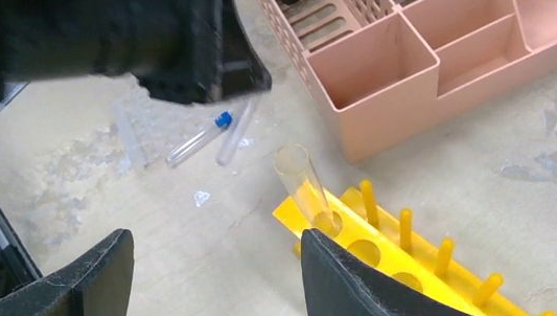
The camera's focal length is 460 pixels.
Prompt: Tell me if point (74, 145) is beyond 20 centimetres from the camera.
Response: Yes

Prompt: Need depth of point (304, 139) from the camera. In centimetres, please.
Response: About 45.2 centimetres

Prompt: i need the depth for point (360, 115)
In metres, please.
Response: About 0.365 metres

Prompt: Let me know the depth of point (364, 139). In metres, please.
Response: About 0.398 metres

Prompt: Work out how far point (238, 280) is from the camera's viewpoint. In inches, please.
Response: About 15.8 inches

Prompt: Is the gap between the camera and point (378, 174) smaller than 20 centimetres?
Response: No

